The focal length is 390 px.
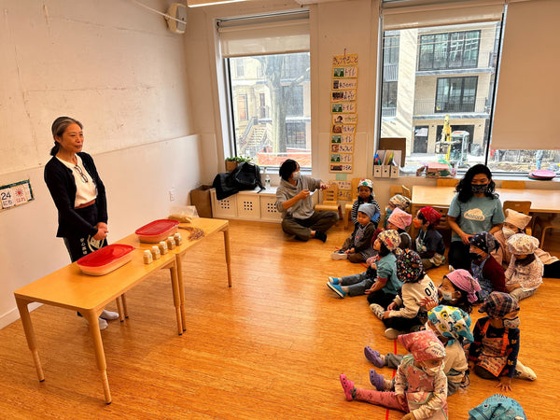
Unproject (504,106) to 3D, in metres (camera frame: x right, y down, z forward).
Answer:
(2.79, -1.28, 4.83)

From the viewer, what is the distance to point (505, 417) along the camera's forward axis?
1654 mm

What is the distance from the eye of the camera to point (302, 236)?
5078 mm

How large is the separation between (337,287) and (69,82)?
3435 mm

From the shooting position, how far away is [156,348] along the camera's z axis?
3076mm

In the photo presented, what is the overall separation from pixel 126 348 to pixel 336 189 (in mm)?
3558

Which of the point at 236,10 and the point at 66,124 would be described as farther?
the point at 236,10

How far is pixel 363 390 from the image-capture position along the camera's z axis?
246 cm

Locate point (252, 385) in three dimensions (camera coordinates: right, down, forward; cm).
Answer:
(-19, 120, 265)

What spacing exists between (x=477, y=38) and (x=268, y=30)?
2801 mm

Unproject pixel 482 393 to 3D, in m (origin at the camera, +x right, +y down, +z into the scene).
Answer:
(1.30, 1.18, 2.50)

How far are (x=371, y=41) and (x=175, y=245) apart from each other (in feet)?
12.4

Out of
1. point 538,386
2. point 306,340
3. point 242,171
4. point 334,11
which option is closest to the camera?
point 538,386

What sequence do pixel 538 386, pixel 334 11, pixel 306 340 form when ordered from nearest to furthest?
1. pixel 538 386
2. pixel 306 340
3. pixel 334 11

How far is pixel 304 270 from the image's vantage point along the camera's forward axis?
14.2ft

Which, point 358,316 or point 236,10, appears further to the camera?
point 236,10

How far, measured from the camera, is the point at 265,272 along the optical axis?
4.31 meters

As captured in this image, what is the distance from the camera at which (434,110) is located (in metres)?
5.32

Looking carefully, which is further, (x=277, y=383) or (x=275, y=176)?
(x=275, y=176)

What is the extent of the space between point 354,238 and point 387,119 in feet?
6.57

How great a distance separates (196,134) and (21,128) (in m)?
2.90

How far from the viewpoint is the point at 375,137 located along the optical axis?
5508 millimetres

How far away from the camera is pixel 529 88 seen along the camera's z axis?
470 centimetres
